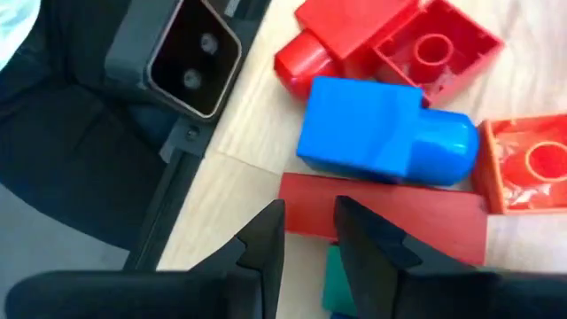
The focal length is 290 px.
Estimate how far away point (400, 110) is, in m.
0.093
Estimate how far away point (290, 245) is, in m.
0.125
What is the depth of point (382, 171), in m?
0.091
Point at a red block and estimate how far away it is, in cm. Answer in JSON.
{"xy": [392, 41], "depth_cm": 10.8}
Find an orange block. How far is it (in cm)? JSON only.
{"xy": [520, 168], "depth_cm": 9.0}
